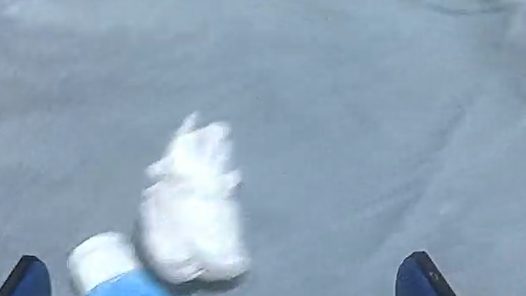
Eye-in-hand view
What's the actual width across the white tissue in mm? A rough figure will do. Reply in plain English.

41 mm wide.

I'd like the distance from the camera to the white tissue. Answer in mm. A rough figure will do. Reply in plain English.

It's 219 mm away.

